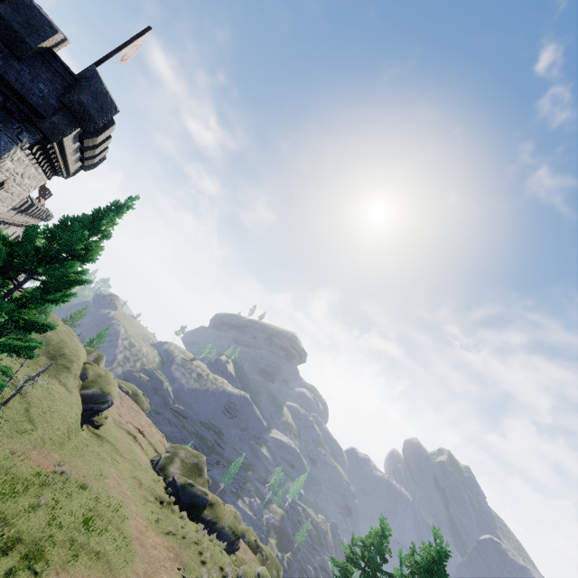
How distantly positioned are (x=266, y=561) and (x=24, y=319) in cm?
6075

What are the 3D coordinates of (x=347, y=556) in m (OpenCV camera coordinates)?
(4.63, 21.30, 22.98)

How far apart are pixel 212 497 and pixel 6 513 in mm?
24161

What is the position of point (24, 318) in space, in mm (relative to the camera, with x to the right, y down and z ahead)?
(-10198, 1133, 11156)

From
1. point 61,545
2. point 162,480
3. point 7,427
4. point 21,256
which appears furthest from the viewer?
point 162,480

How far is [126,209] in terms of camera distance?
40.5ft

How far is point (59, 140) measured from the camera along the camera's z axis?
12.4 meters

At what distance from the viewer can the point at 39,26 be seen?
35.6 ft

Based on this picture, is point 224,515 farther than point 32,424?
Yes

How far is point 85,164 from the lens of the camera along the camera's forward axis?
1928 centimetres

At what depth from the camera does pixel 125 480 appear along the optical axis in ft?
103

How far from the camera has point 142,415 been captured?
211 ft

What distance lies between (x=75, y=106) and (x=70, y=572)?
23.8 m

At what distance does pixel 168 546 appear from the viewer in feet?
81.0

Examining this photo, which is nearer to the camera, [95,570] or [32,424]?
[95,570]

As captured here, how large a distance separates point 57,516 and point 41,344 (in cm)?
1494

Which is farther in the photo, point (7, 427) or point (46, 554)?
point (7, 427)

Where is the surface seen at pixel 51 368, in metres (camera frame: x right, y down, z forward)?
(-31.68, 10.68, 38.62)

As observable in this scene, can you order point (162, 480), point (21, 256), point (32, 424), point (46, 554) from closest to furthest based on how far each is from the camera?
point (21, 256) → point (46, 554) → point (32, 424) → point (162, 480)

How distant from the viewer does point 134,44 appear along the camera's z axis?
1458cm

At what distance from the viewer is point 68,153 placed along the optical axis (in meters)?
15.6

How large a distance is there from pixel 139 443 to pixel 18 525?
3533 cm

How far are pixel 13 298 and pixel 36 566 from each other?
14.4m
